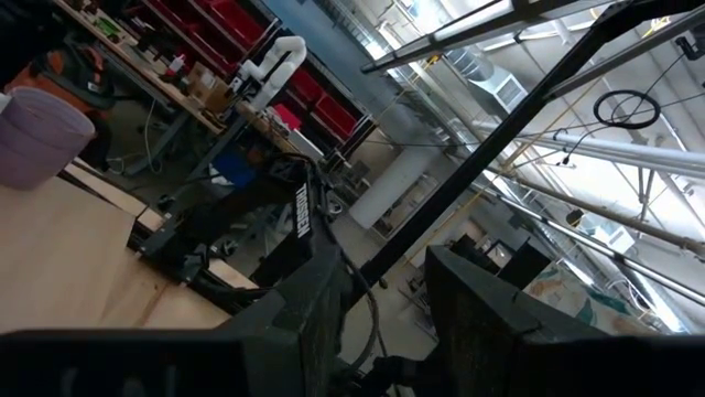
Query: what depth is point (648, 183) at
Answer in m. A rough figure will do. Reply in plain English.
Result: Around 3.1 metres.
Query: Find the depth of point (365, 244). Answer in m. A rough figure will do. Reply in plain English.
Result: That's 5.3 metres.
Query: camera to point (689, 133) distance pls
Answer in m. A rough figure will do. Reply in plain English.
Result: Approximately 2.5 metres.
